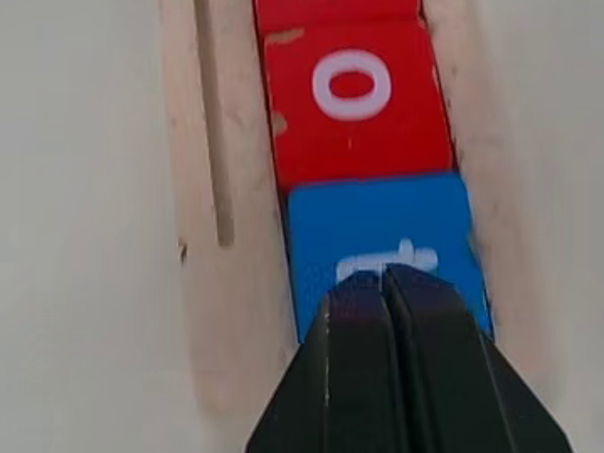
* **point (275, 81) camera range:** 12 centimeters
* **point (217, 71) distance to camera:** 13 centimeters
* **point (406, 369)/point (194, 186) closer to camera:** point (406, 369)
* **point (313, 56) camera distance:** 12 centimeters
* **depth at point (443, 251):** 11 centimeters
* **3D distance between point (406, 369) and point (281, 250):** 5 centimeters
